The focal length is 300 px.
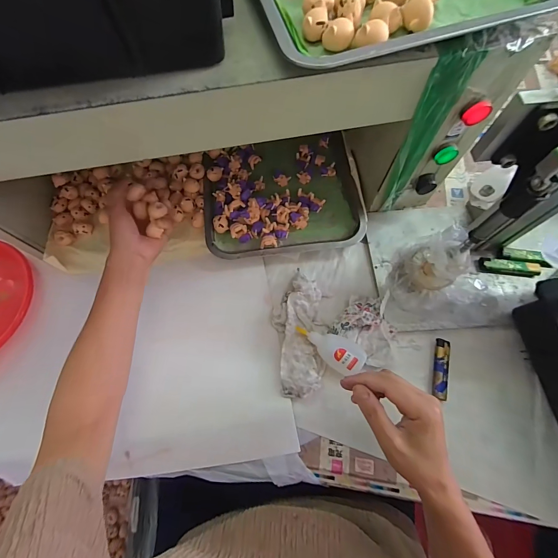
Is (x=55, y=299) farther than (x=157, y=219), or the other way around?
(x=55, y=299)

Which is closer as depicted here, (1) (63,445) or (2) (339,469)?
(1) (63,445)

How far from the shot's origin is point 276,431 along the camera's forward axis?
1.411 feet

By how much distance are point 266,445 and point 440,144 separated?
0.453 m

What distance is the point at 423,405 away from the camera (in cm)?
31.7

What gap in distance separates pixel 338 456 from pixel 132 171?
56.1 centimetres

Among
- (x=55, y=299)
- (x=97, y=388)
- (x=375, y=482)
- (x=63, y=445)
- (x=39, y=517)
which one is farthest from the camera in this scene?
(x=55, y=299)

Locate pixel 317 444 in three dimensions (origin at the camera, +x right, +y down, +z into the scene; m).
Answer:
(0.048, 0.216, 0.428)

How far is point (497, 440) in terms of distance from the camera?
431 millimetres

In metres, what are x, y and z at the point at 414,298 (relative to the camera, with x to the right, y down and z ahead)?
(0.196, 0.025, 0.466)

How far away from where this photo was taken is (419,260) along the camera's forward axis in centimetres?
44.9

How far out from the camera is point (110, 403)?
1.170ft

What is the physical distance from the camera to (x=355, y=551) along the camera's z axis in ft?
1.229

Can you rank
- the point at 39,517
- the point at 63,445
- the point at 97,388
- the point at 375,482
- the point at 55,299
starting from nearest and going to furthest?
the point at 39,517 → the point at 63,445 → the point at 97,388 → the point at 375,482 → the point at 55,299

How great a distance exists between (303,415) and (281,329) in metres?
0.119

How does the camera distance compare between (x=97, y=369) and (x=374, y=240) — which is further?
(x=374, y=240)

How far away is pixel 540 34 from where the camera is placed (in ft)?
0.906

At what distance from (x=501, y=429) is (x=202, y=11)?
57.6 centimetres

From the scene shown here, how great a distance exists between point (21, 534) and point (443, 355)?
47.9cm

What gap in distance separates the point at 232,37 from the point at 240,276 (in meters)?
0.319

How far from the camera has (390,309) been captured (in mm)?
480

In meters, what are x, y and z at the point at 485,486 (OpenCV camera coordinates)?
(0.252, 0.253, 0.418)

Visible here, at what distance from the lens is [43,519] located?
0.237 metres
